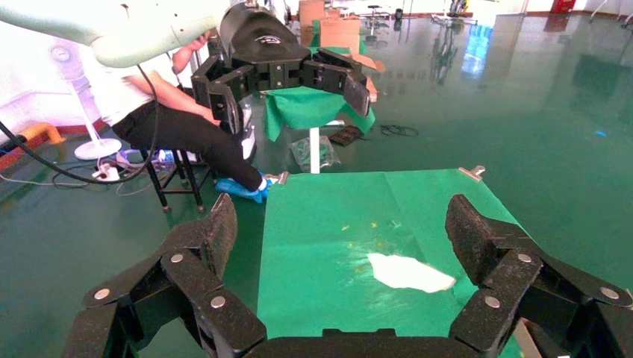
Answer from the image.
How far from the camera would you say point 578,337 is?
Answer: 9 cm.
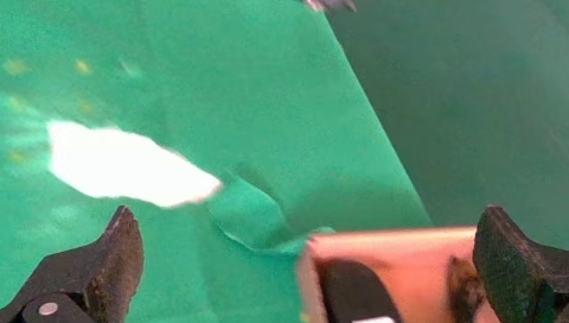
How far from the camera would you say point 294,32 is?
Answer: 75 cm.
